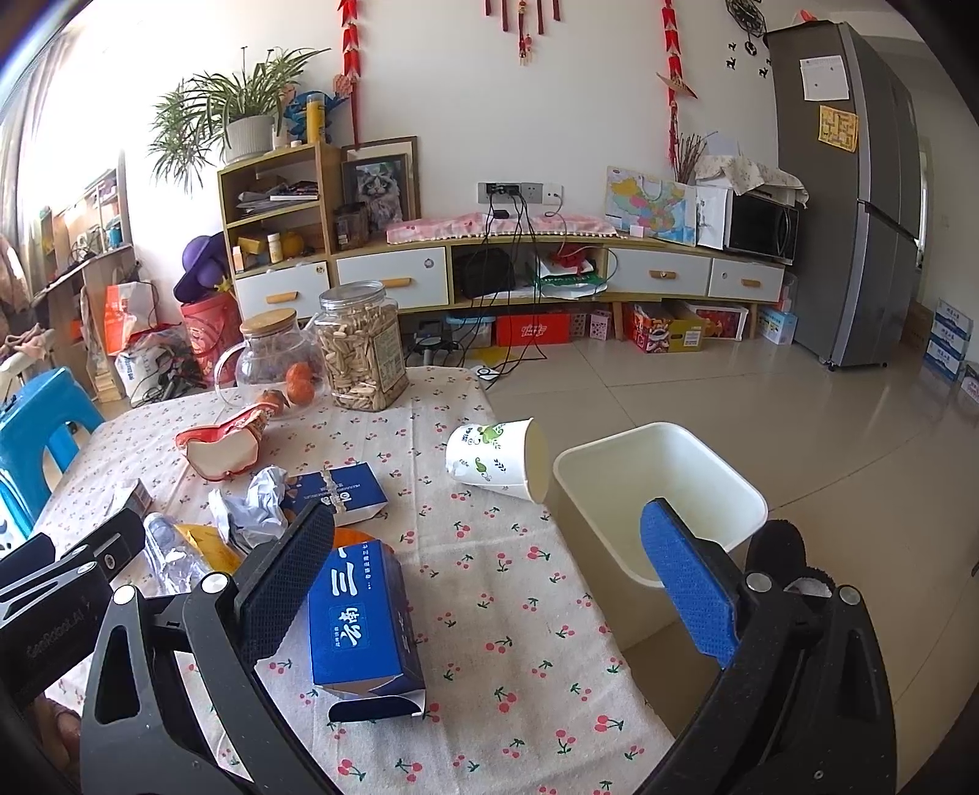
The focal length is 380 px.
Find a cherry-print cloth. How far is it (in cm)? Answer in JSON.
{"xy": [535, 702], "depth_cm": 17.6}
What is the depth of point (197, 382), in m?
1.206
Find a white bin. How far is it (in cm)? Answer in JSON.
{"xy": [606, 479], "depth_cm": 50.7}
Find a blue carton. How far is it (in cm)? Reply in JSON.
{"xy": [361, 638], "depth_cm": 17.8}
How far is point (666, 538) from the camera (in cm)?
8.9
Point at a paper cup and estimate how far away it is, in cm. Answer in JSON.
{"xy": [505, 457], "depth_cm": 30.0}
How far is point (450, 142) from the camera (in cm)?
119.3
